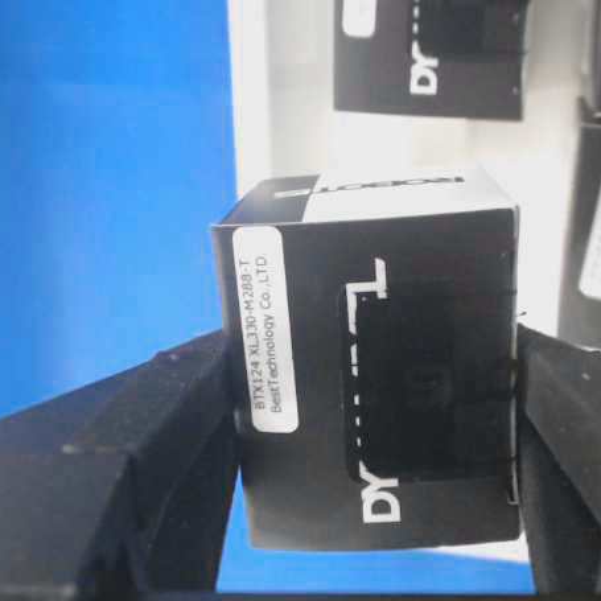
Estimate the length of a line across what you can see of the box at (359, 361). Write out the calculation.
Physical size ≈ 4.1 cm
Edge pixels: (231, 369), (515, 353)
Size in pixels = sqrt((515 - 231)^2 + (369 - 353)^2) = 284 px
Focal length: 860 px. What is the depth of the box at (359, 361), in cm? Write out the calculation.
Distance from the camera = focal length * physical size / size in pixels = 860 * 4.1 / 284 = 12.4 cm
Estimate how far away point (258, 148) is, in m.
0.25
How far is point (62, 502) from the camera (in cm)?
8.3
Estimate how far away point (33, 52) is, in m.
0.28
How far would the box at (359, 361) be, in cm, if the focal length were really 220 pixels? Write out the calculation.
Distance from the camera = focal length * physical size / size in pixels = 220 * 4.1 / 284 = 3.2 cm
